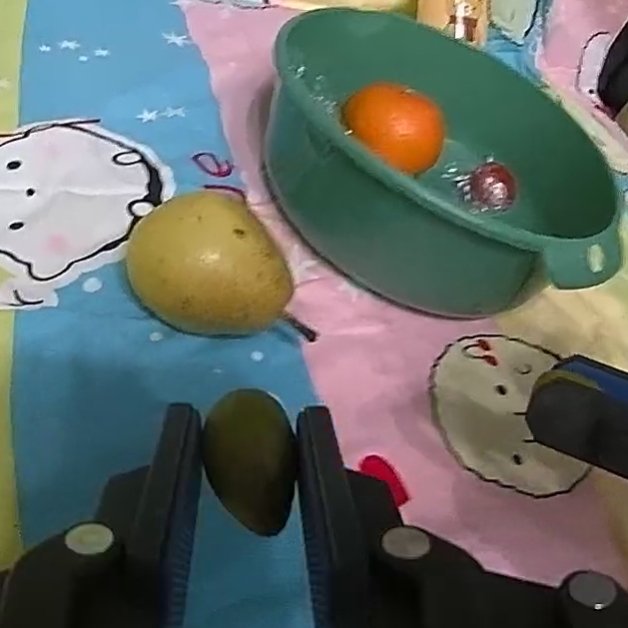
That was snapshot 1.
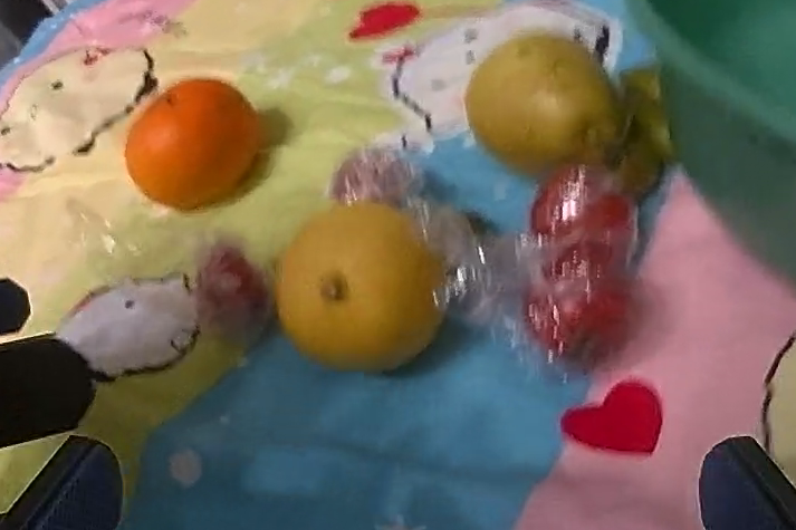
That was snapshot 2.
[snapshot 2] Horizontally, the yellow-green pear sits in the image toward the right.
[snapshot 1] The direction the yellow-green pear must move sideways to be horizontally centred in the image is right.
